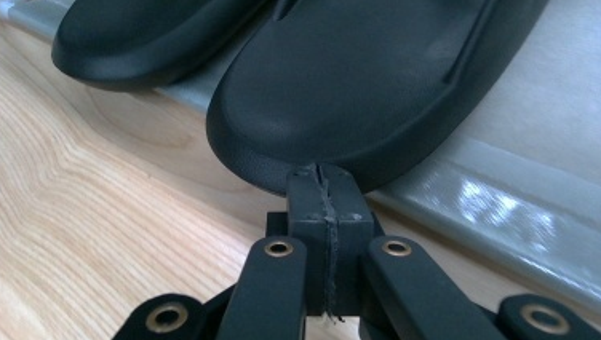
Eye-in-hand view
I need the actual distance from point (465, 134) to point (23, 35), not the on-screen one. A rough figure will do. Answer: roughly 11 inches
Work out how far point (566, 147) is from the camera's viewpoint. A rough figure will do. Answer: roughly 5 inches
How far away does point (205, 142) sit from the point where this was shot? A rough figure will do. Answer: roughly 6 inches
